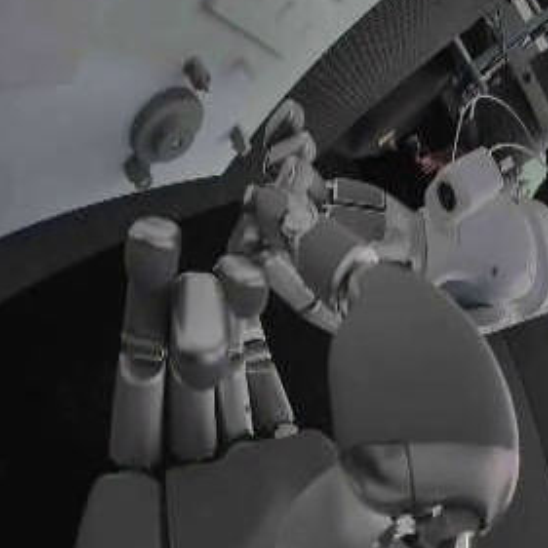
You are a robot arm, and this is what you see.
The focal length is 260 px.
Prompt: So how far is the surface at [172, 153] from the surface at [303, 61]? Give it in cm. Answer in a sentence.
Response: The vector from the surface at [172, 153] to the surface at [303, 61] has a length of 15.3 cm.

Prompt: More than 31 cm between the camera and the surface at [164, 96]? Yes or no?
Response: No

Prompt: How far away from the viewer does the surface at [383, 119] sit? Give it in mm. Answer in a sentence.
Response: The surface at [383, 119] lies at roughly 1132 mm from the camera.

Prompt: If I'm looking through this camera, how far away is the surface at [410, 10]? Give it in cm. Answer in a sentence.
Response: Looking through the camera, the surface at [410, 10] is about 24.1 cm away.

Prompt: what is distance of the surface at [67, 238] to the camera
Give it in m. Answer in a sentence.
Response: From the viewpoint of this photo, the surface at [67, 238] is 0.209 m away.

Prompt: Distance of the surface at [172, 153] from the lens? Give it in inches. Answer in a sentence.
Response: The surface at [172, 153] is at a depth of 7.6 in.

